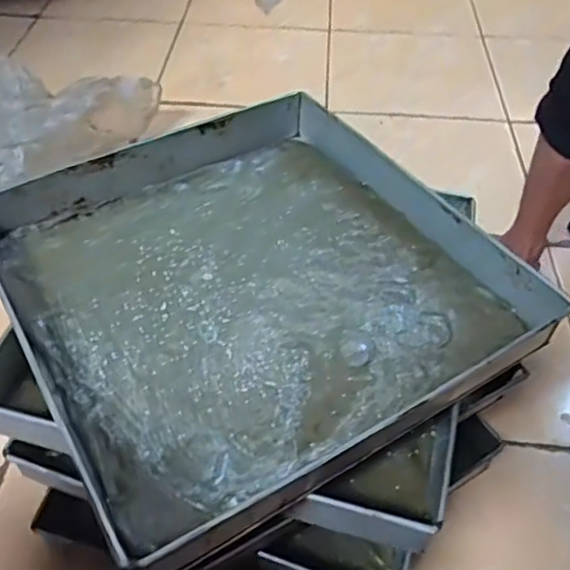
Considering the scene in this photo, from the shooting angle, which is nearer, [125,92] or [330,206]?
[330,206]

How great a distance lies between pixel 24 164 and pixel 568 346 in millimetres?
904

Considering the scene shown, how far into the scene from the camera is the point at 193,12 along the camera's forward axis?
1.79 meters

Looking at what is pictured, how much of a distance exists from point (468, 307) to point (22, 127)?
0.78 m

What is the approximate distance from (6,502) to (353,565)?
0.43 m

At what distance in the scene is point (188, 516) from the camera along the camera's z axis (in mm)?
442

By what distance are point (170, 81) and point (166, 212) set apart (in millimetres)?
965

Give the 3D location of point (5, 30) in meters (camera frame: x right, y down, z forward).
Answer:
(-0.891, -0.807, 1.932)

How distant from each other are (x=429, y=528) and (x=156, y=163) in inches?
18.85

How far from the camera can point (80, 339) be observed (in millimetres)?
541

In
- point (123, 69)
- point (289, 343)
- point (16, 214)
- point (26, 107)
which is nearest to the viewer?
point (289, 343)

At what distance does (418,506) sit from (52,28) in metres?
1.65

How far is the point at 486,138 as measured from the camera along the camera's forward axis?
1.28 m

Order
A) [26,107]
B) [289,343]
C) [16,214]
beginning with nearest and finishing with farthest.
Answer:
1. [289,343]
2. [16,214]
3. [26,107]

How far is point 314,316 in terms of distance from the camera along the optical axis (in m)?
0.58

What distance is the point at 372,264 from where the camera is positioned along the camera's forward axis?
2.050 ft

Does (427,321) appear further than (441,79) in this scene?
No

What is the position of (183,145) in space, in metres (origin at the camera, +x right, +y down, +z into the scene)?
(-0.118, -0.161, 0.708)

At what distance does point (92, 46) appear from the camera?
1.62m

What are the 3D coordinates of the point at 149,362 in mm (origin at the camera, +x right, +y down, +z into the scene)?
(-120, 69, 531)

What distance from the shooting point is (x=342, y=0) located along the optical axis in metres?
1.95

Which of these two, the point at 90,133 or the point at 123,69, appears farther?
the point at 123,69

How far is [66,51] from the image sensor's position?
5.241 ft
